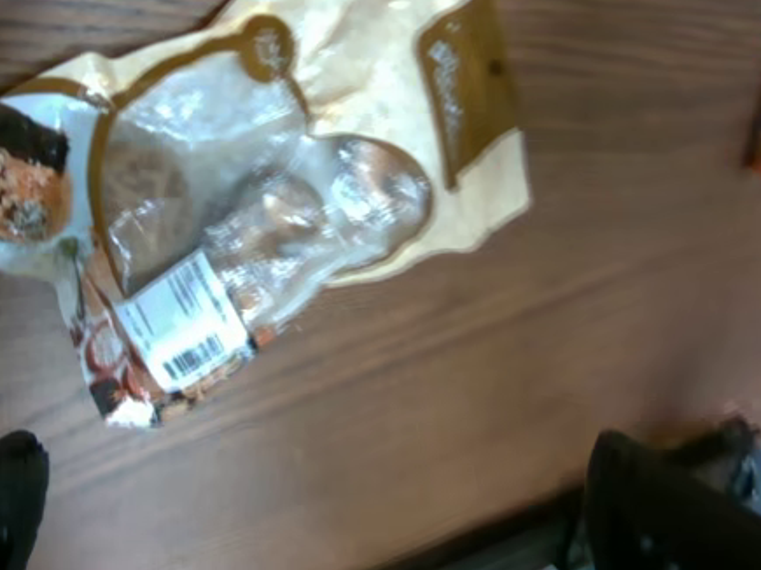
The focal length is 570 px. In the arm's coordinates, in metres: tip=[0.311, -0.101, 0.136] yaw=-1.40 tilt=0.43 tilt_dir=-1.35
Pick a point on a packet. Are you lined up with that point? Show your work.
Packet: at (224, 172)
Where the gripper would land: (158, 223)
Error right in the picture ≈ 0.027 m
Error up in the picture ≈ 0.013 m
Picture right, in the arm's axes = (cos(yaw), sin(yaw)) = (cos(-1.40), sin(-1.40)) = (0.170, -0.985)
Picture up, in the arm's axes = (-sin(yaw), cos(yaw)) = (0.985, 0.170)
Move = error right × picture right + error up × picture up = 0.027 × (0.170, -0.985) + 0.013 × (0.985, 0.170) = (0.017, -0.024) m
Goal = tip + move = (0.311, -0.101) + (0.017, -0.024) = (0.328, -0.125) m
Distance to move = √(0.017² + (-0.024)²) = 0.029 m
Lined up (within 0.02 m)? 0.029 ≥ 0.02, so no
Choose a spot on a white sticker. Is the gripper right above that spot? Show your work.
White sticker: at (182, 320)
Where the gripper would land: (158, 223)
Error right in the picture ≈ 0.005 m
Error up in the picture ≈ -0.038 m
Picture right, in the arm's axes = (cos(yaw), sin(yaw)) = (cos(-1.40), sin(-1.40)) = (0.170, -0.985)
Picture up, in the arm's axes = (-sin(yaw), cos(yaw)) = (0.985, 0.170)
Move = error right × picture right + error up × picture up = 0.005 × (0.170, -0.985) + (-0.038) × (0.985, 0.170) = (-0.037, -0.011) m
Goal = tip + move = (0.311, -0.101) + (-0.037, -0.011) = (0.274, -0.112) m
Distance to move = √((-0.037)² + (-0.011)²) = 0.039 m
Lined up (within 0.02 m)? 0.039 ≥ 0.02, so no
